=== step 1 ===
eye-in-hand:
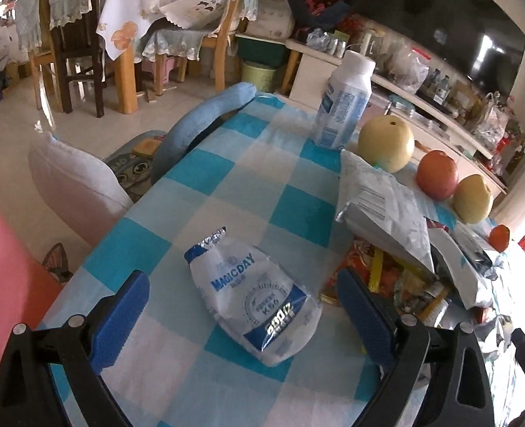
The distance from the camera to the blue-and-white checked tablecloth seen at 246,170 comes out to 9 inches.
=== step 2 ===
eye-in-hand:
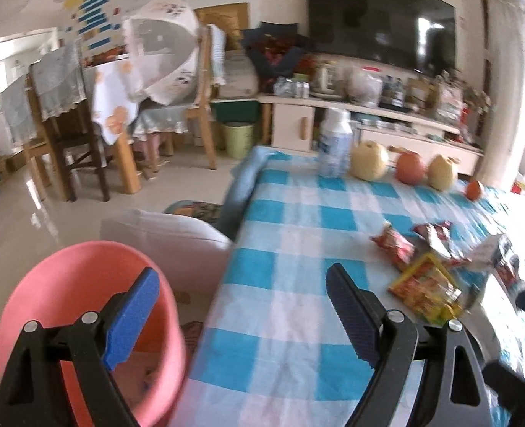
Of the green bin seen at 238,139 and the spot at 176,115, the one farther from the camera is the green bin seen at 238,139.
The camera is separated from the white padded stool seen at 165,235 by 12 inches.
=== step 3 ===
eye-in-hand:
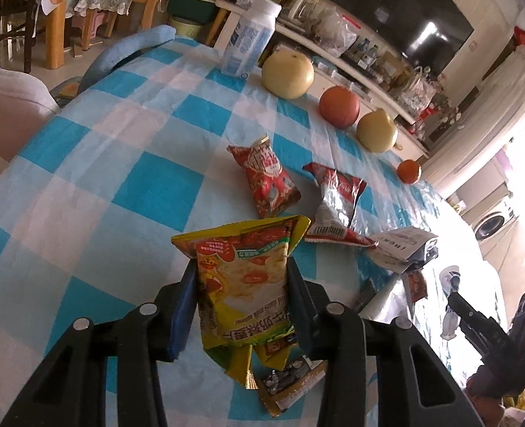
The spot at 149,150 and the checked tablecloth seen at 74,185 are 3 inches apart.
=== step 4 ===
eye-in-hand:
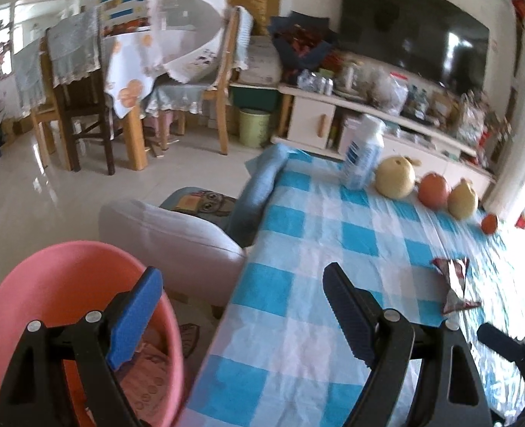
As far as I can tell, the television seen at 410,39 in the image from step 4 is 39 inches from the camera.
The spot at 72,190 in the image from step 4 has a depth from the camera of 39 inches.
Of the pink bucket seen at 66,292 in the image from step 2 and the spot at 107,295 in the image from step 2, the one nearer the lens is the pink bucket seen at 66,292 in the image from step 2.
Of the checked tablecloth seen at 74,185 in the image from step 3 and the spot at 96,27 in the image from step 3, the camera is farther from the spot at 96,27 in the image from step 3.
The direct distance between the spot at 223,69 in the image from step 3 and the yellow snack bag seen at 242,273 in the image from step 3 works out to 12 inches.
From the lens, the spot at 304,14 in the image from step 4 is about 43 inches away.
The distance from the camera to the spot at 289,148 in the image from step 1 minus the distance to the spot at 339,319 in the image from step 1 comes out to 5 inches.
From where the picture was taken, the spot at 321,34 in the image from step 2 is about 46 inches away.
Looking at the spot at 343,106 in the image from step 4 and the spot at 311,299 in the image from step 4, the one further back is the spot at 343,106 in the image from step 4.
